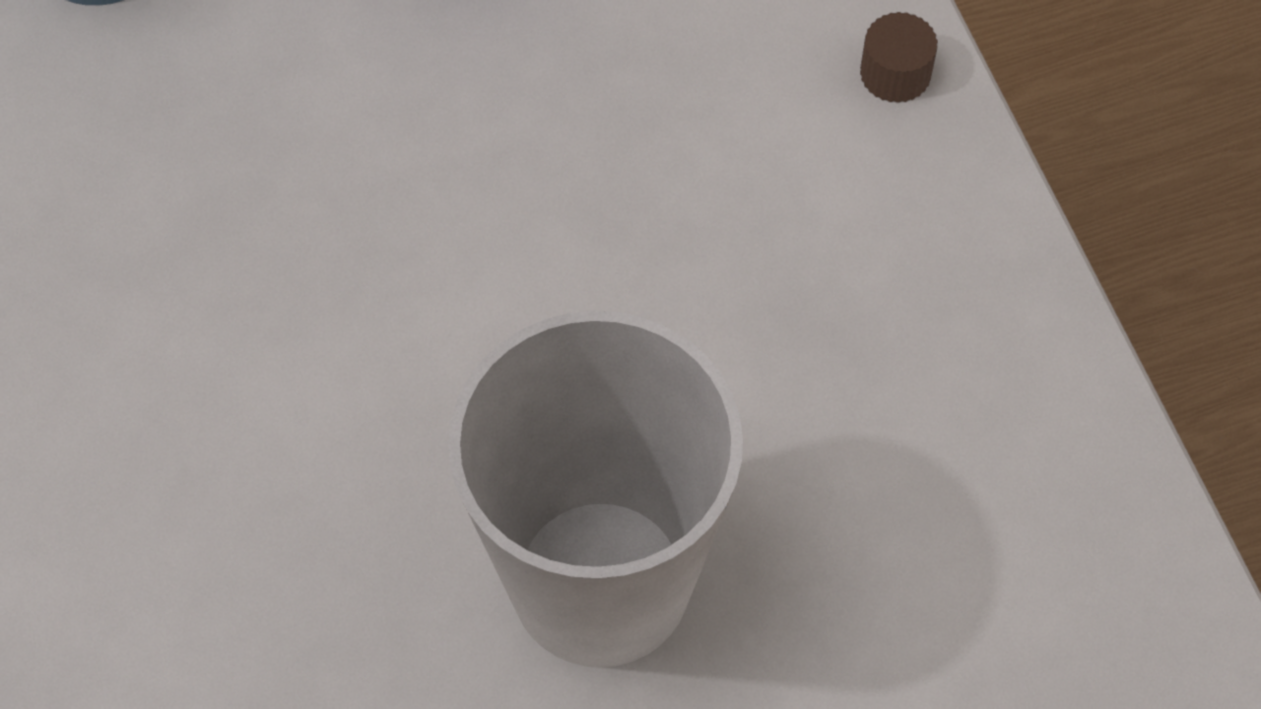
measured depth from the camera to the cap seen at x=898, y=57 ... 72.5 centimetres.
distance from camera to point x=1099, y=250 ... 149.0 centimetres.
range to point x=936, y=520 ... 67.1 centimetres.
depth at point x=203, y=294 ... 70.6 centimetres.
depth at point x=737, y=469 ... 57.1 centimetres.
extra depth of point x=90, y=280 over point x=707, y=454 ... 10.5 centimetres.
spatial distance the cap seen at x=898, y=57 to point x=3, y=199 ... 29.2 centimetres.
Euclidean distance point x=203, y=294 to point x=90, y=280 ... 3.7 centimetres.
